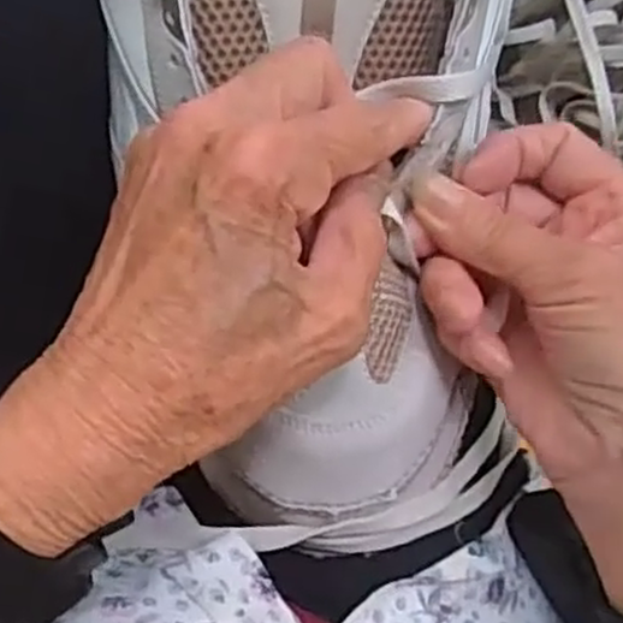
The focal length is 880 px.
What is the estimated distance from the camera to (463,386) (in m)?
0.331

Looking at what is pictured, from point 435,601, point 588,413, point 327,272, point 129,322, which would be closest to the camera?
point 129,322

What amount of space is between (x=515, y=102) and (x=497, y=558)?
334mm

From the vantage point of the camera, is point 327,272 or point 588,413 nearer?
point 327,272

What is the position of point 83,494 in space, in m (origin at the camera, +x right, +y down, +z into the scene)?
(-0.058, 0.047, 0.225)

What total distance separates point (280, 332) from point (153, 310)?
0.033m

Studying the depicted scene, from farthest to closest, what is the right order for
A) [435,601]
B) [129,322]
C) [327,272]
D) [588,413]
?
[435,601]
[588,413]
[327,272]
[129,322]

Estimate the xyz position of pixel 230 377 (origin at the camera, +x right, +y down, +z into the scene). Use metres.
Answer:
(-0.021, 0.017, 0.226)

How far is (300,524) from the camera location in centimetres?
30.4

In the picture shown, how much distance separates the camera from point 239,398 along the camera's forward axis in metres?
0.228

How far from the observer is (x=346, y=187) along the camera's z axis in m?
0.269

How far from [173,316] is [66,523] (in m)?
0.060

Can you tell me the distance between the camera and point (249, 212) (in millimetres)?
222

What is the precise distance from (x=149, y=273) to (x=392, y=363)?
0.096m

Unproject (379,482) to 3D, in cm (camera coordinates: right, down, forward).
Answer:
(2.2, 5.7, 29.9)

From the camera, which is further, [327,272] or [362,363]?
[362,363]

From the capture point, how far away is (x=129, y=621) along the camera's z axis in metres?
0.265

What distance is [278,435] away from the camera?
281 mm

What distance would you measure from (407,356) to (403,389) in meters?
0.011

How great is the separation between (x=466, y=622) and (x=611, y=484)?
0.272ft

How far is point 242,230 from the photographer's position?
222 millimetres

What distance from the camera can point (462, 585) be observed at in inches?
12.73

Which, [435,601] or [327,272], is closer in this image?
[327,272]
